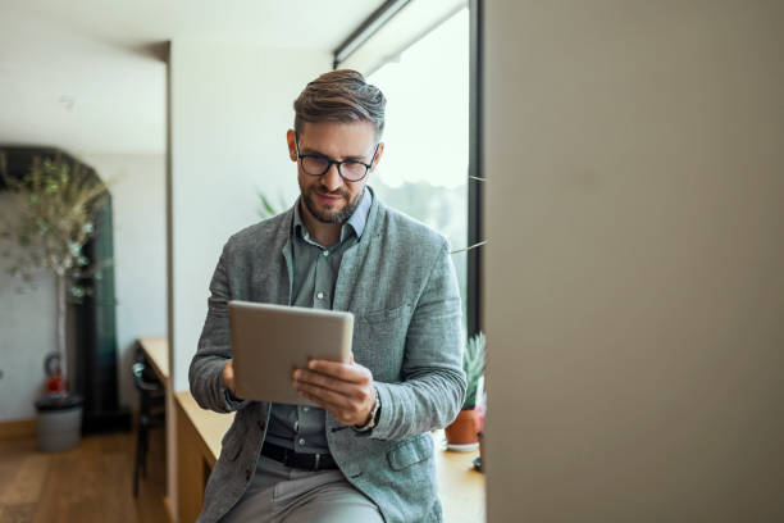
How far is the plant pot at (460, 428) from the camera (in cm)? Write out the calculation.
Edges: (462, 410), (462, 452)
True span ≈ 15.2 cm
Span in pixels = 452 - 410 = 42 px
Focal length ≈ 620 px
Depth = focal length * true span / span in pixels = 620 * 15.2 / 42 = 224.4 cm
